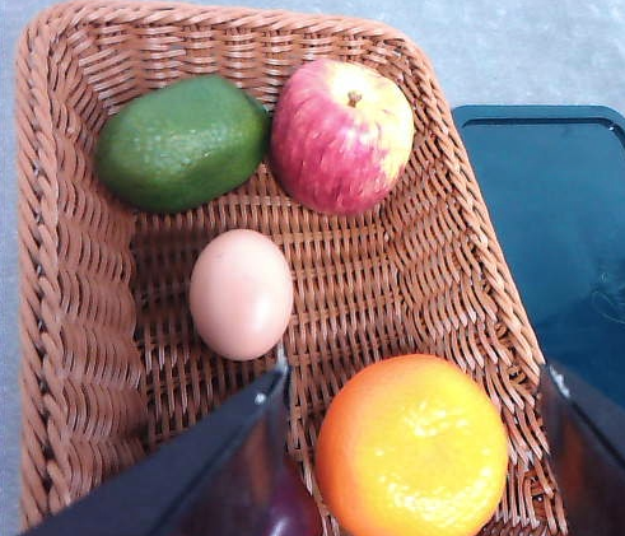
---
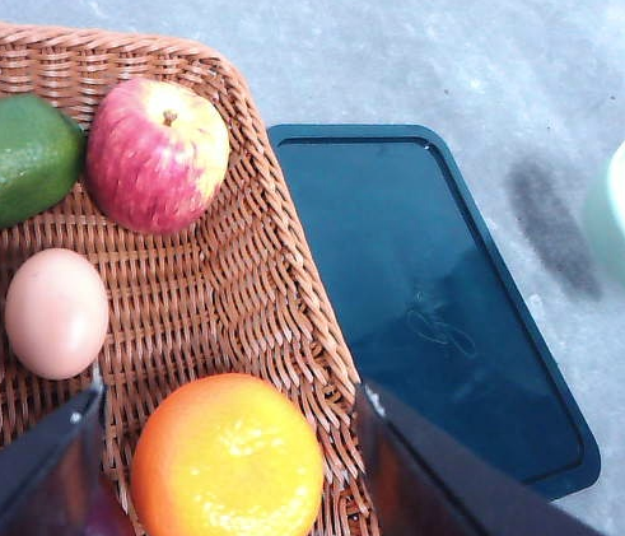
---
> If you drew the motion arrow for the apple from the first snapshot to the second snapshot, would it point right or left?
Left.
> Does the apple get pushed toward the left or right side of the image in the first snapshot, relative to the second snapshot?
Right.
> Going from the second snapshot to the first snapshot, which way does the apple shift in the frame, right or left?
Right.
